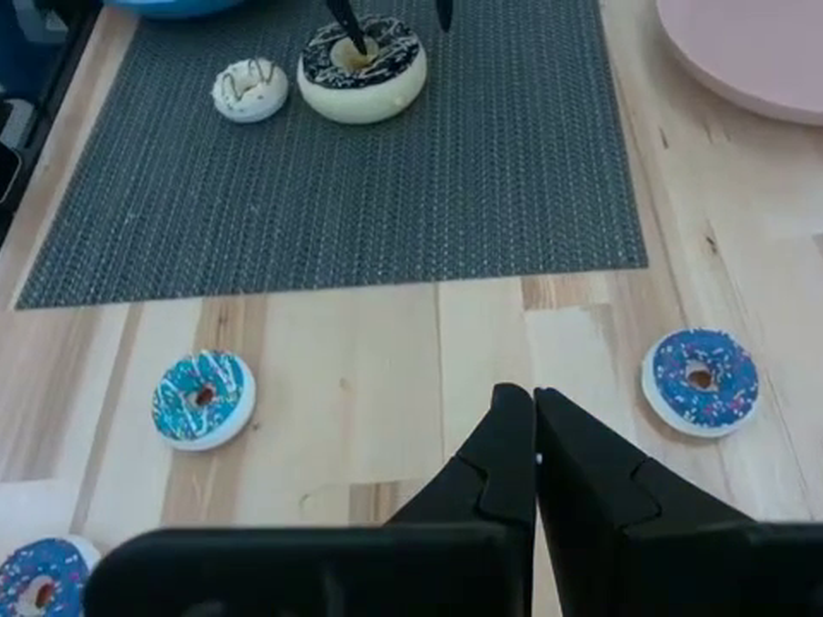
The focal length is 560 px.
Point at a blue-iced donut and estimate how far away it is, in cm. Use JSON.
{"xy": [204, 396], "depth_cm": 26.6}
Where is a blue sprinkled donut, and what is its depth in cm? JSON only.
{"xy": [36, 583], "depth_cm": 23.0}
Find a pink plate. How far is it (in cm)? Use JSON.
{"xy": [787, 53], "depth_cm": 34.3}
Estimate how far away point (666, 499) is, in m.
0.063
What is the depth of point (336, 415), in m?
0.268
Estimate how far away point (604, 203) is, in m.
0.311
